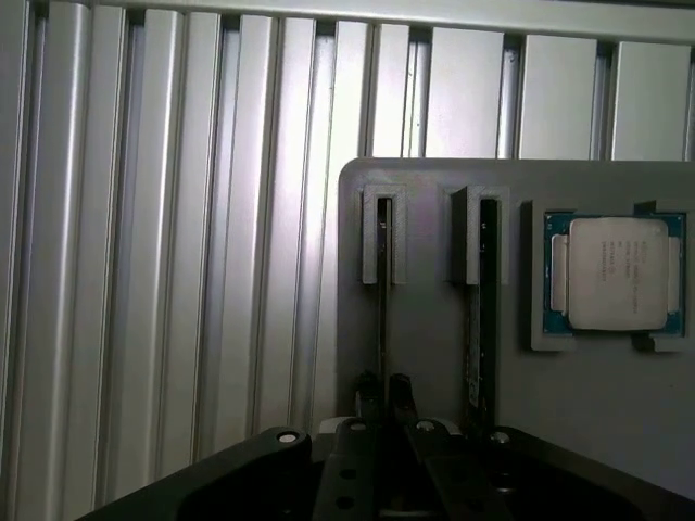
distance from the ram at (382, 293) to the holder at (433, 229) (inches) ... 1.4
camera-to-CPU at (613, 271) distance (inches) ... 6.2
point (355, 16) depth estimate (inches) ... 7.1
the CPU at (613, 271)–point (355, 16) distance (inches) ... 5.7
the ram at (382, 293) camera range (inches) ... 6.2
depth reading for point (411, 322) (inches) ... 6.7
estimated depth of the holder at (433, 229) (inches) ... 6.7
